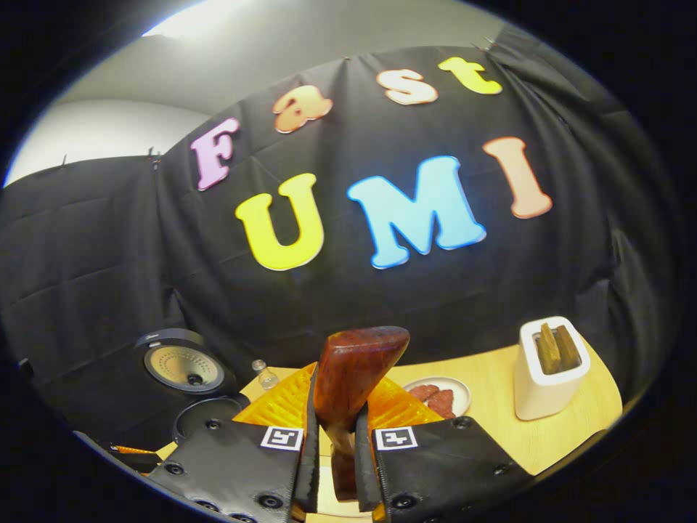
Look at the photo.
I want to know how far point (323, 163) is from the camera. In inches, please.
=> Around 28.5 inches.
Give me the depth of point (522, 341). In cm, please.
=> 37.2 centimetres.
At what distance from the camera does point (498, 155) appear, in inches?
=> Its depth is about 23.7 inches.
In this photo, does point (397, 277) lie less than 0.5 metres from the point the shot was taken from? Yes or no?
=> No.
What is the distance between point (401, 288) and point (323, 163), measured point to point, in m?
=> It comes to 0.543 metres.
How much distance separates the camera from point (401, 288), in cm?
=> Roughly 74.6 centimetres from the viewpoint.
